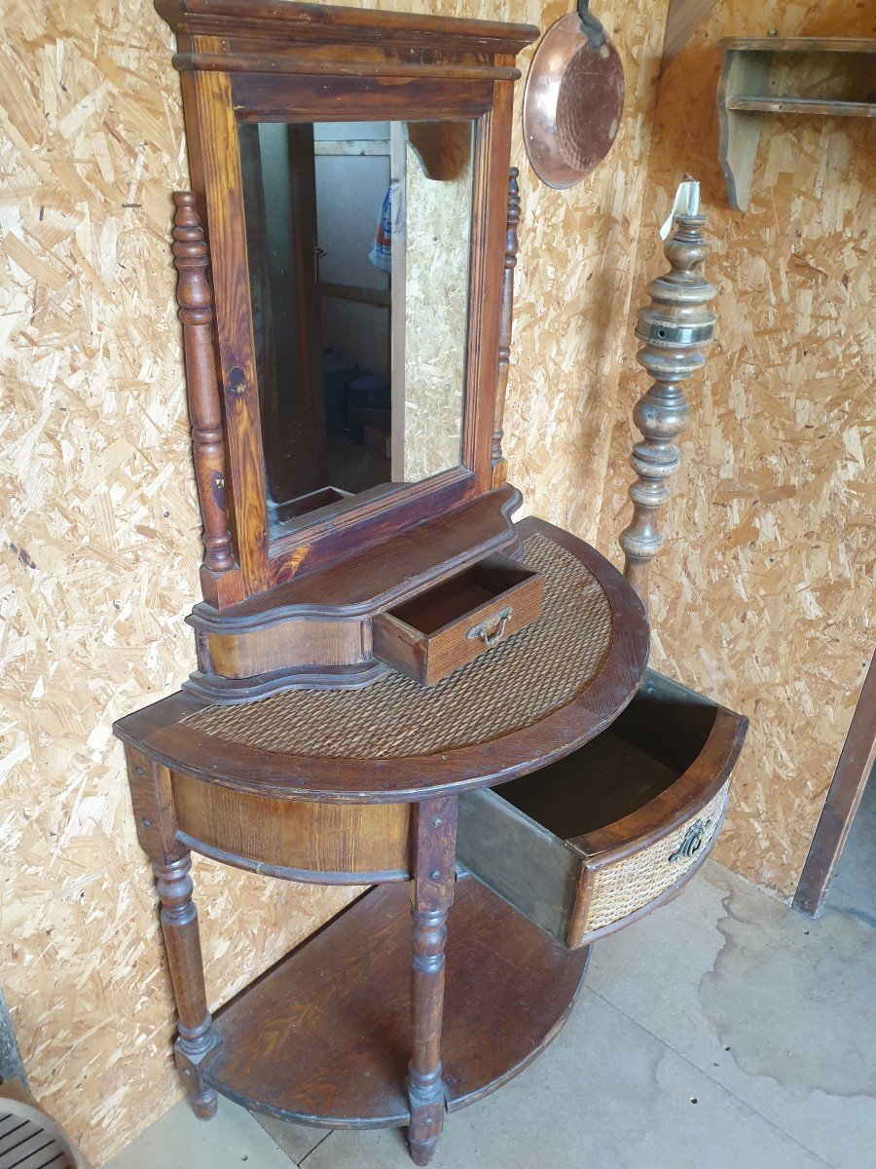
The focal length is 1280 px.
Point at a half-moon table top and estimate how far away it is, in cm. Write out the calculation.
Location: (431, 720)
Endpoints: (160, 762), (646, 641)
Span in the image = sqrt((646 - 160)^2 + (762 - 641)^2) = 501 px
Physical span ≈ 68.7 cm
Distance from the camera = focal length * physical span / span in the image = 1280 * 68.7 / 501 = 175.5 cm
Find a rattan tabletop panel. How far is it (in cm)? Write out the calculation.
Location: (452, 700)
Endpoints: (210, 735), (609, 626)
Span in the image = sqrt((609 - 210)^2 + (735 - 626)^2) = 414 px
Physical span ≈ 57.8 cm
Distance from the camera = focal length * physical span / span in the image = 1280 * 57.8 / 414 = 178.7 cm
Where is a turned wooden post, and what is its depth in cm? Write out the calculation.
Location: (200, 387)
Endpoints: (183, 191), (215, 597)
Span in the image = sqrt((215 - 183)^2 + (597 - 191)^2) = 407 px
Physical span ≈ 52.5 cm
Distance from the camera = focal length * physical span / span in the image = 1280 * 52.5 / 407 = 165.1 cm
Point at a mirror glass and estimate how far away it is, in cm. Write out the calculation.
Location: (357, 304)
Endpoints: (344, 508), (364, 122)
Span in the image = sqrt((364 - 344)^2 + (508 - 122)^2) = 387 px
Physical span ≈ 54.9 cm
Distance from the camera = focal length * physical span / span in the image = 1280 * 54.9 / 387 = 181.6 cm
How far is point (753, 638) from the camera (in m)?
2.547
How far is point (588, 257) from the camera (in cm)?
234.5
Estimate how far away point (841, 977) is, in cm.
247.7
